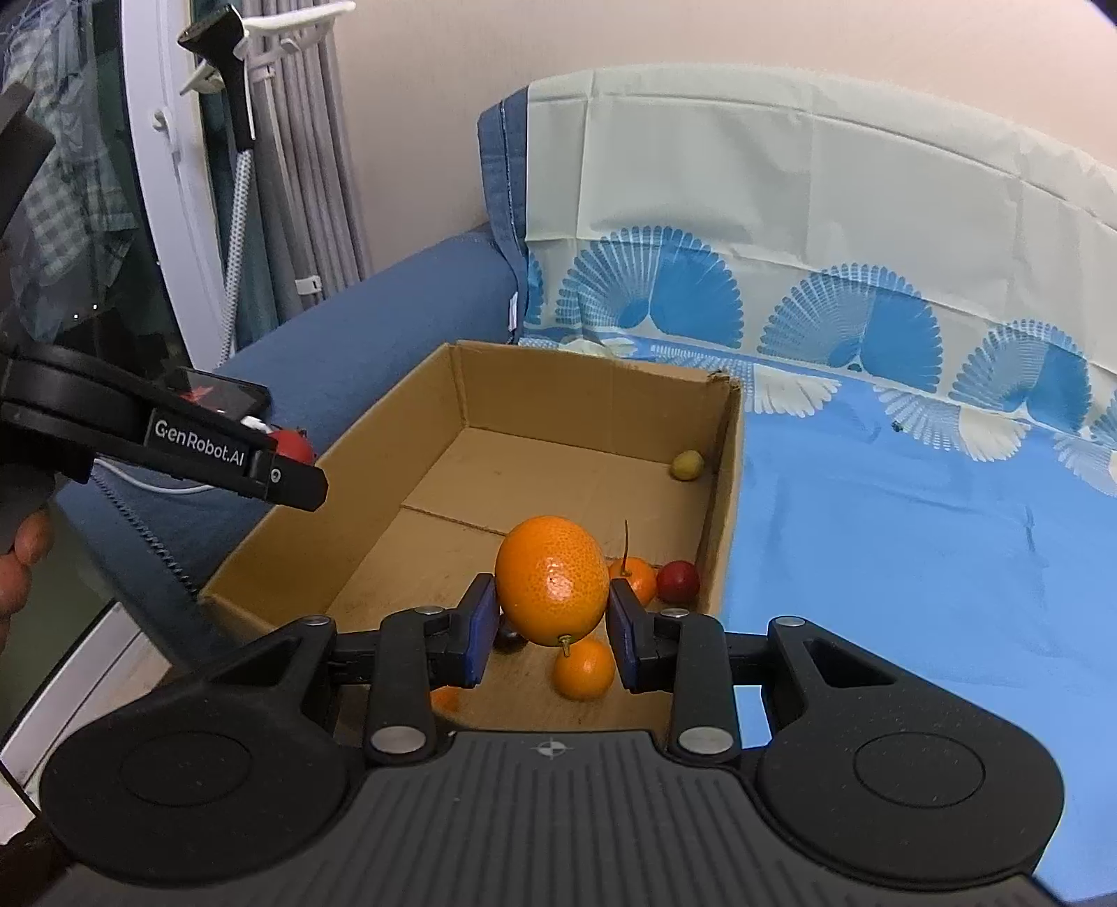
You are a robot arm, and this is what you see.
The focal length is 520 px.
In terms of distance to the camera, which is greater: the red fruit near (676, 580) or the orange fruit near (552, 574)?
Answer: red fruit
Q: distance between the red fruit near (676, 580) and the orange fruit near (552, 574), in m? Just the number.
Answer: 0.25
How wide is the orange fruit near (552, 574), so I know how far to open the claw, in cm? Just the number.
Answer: 3
